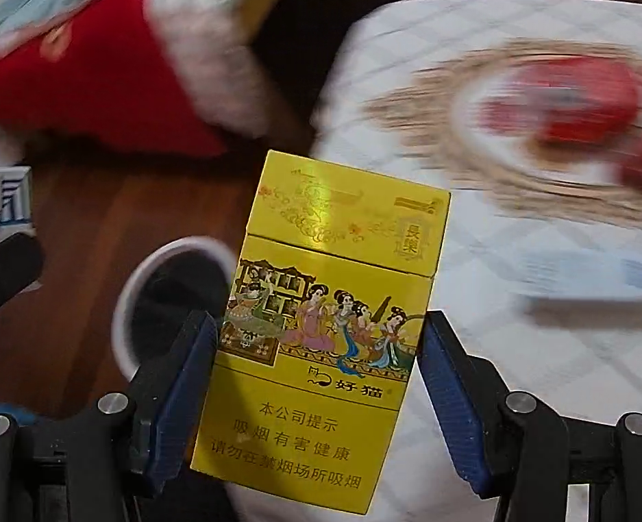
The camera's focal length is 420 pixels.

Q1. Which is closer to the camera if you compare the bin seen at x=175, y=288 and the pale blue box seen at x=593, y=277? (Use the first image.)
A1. the pale blue box

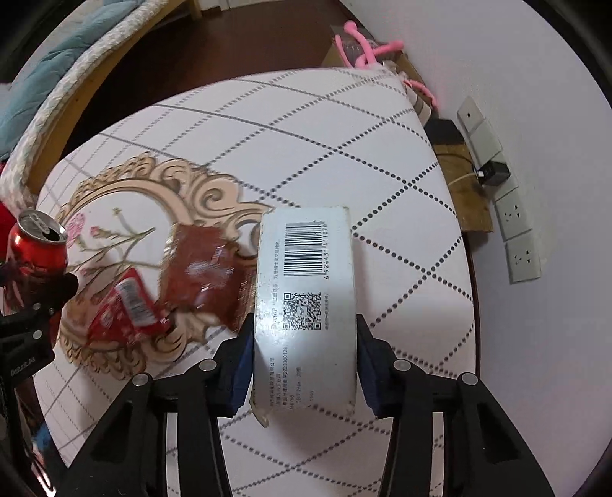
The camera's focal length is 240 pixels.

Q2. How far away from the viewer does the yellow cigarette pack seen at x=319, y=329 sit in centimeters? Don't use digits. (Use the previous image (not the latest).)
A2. eleven centimetres

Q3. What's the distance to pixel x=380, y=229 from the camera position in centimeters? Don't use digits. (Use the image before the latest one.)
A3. eleven centimetres

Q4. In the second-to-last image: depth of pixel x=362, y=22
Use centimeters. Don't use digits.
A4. forty-six centimetres

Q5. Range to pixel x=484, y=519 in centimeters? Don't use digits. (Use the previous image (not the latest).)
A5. twenty-three centimetres

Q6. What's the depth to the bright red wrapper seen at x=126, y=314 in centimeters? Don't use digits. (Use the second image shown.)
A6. twelve centimetres

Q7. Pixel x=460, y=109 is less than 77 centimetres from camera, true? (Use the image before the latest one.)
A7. yes

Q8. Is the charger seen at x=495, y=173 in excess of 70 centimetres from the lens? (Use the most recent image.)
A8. no

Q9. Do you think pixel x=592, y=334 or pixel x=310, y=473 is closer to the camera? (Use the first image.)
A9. pixel x=310, y=473

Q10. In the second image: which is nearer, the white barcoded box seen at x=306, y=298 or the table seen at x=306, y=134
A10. the white barcoded box

